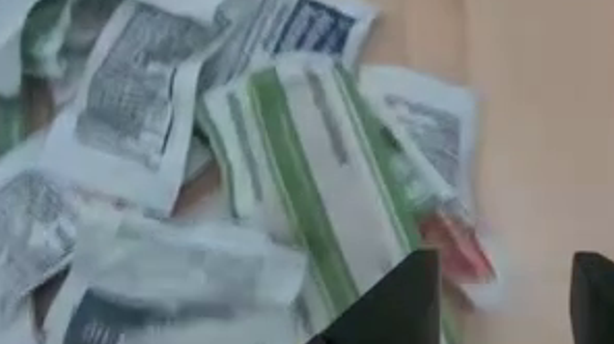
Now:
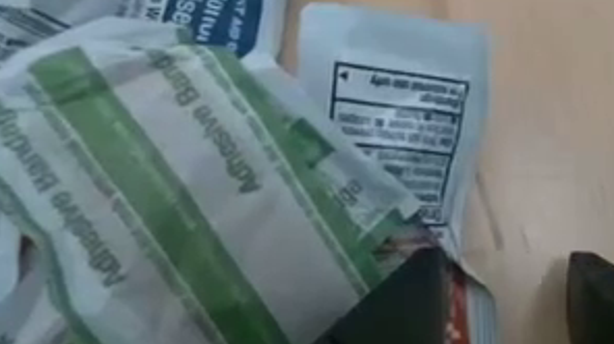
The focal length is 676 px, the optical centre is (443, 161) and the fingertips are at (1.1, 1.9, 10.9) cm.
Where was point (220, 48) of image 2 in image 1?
[346, 77]
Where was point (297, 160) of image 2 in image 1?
[378, 152]
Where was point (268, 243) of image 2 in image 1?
[350, 201]
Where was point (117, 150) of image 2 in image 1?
[278, 129]
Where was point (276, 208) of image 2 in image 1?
[358, 178]
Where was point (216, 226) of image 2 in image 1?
[318, 184]
